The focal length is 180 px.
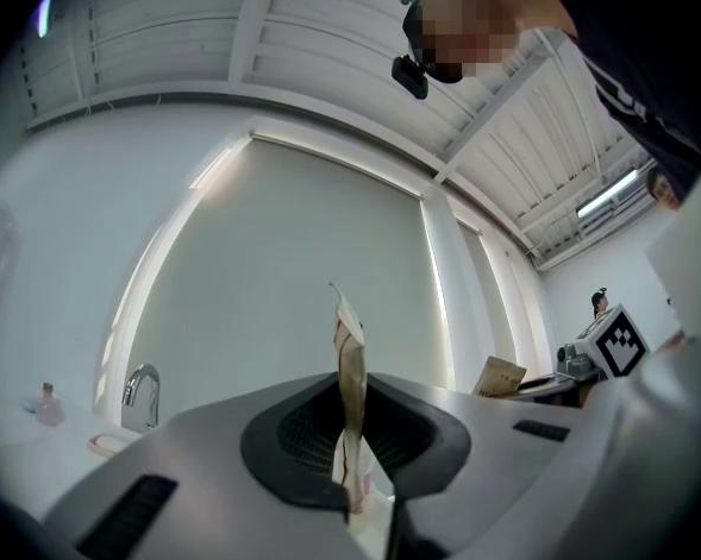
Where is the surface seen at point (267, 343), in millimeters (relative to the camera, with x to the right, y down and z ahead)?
(-314, 237, 618)

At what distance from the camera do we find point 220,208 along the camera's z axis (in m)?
0.75

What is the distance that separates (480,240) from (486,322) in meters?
1.41

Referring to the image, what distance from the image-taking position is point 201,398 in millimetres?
431

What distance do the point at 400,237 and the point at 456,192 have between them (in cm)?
119.1

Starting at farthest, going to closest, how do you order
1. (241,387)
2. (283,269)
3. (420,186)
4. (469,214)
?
(469,214)
(420,186)
(283,269)
(241,387)

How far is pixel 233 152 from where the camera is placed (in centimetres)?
91.3

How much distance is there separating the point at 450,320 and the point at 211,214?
1.53 metres

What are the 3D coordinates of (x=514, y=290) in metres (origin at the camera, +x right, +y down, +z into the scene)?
(1.793, 0.105, 1.559)

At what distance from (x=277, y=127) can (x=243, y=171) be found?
1.710 feet

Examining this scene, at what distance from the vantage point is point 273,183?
3.145ft

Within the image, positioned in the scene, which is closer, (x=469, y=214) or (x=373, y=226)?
(x=373, y=226)

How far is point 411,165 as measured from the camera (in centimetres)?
150.0

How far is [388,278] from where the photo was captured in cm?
102.1

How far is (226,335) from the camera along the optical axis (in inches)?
22.14

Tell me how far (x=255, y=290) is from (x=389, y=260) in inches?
30.19

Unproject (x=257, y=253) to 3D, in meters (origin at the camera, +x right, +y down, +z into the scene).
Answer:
(-0.414, -0.119, 0.748)

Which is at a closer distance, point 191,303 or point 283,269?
point 191,303

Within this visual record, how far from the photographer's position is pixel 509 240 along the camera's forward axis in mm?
2081

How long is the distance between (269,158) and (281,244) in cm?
73.4

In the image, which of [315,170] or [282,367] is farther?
[315,170]

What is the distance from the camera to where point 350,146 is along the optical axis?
123.7cm

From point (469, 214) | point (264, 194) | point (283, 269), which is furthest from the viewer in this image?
point (469, 214)
